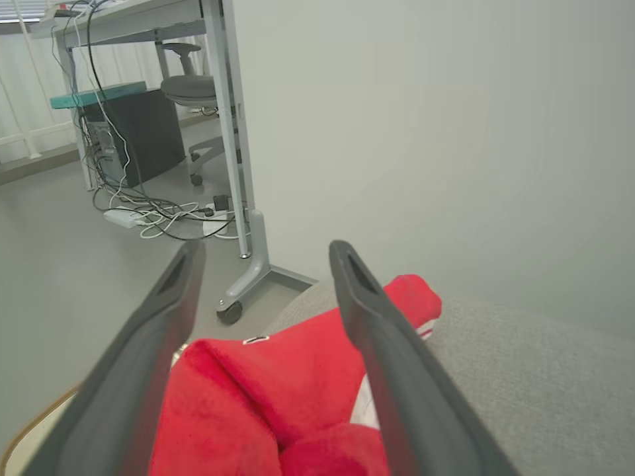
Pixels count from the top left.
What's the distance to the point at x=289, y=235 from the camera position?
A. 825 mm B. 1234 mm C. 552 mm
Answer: A.
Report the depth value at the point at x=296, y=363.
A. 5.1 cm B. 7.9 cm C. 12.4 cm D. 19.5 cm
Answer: D.
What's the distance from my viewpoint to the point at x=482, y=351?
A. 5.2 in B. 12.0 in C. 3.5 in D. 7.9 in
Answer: B.
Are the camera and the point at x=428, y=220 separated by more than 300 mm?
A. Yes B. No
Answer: A.
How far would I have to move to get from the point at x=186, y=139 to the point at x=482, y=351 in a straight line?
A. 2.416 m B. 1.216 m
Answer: A.
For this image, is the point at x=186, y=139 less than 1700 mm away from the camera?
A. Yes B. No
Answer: B.
